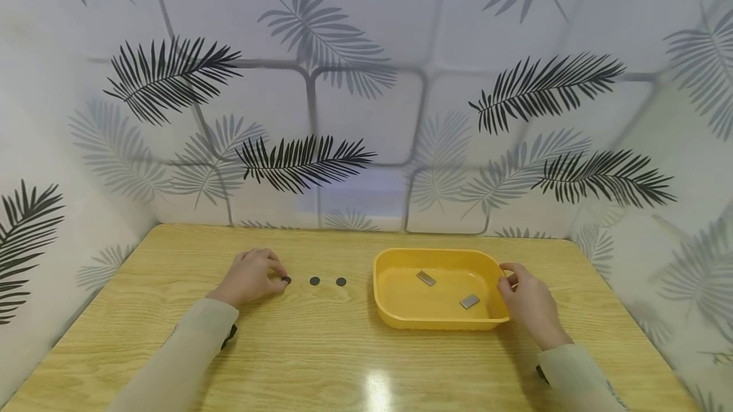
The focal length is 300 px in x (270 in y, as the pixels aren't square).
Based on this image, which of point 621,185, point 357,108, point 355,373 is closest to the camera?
point 355,373

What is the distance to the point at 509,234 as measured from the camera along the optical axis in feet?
2.308

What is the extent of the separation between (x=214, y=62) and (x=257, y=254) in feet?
1.180

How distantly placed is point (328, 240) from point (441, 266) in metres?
0.257

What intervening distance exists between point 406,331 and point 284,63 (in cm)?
53.3

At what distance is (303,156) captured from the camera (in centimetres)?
58.3

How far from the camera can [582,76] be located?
1.530 feet

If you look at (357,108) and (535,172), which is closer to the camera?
(357,108)

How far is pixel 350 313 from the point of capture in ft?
1.760

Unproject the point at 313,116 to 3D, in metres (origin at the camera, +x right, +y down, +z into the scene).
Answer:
(-0.094, -0.180, 0.530)

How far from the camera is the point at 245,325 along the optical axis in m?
0.510

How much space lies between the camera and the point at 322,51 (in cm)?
45.4

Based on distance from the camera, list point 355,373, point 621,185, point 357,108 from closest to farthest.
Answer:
1. point 355,373
2. point 357,108
3. point 621,185

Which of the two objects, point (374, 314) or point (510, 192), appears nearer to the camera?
point (374, 314)

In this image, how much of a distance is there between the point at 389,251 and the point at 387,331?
16.9 cm

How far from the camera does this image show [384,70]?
476 mm

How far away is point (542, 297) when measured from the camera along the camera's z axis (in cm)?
45.1

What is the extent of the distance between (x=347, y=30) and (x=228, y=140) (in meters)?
0.301

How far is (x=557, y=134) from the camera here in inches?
21.20

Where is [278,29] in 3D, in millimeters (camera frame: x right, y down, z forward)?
(-127, -287, 432)

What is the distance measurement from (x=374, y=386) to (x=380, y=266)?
0.229 meters

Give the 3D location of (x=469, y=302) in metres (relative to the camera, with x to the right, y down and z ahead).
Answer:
(0.200, 0.203, 0.565)
